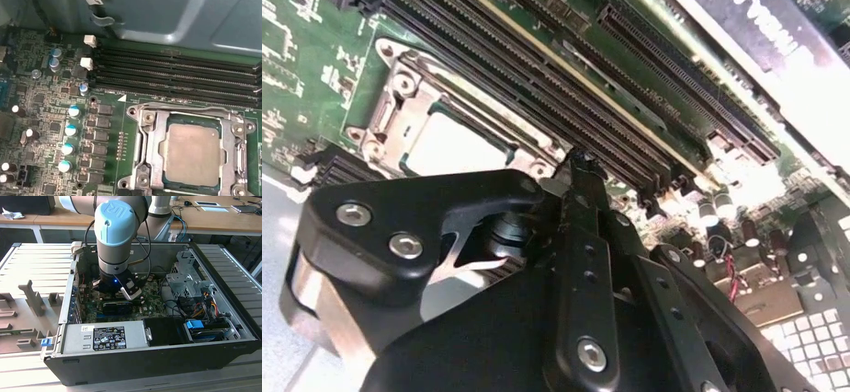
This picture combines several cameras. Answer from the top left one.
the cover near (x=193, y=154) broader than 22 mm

yep

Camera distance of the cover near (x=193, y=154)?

178 mm

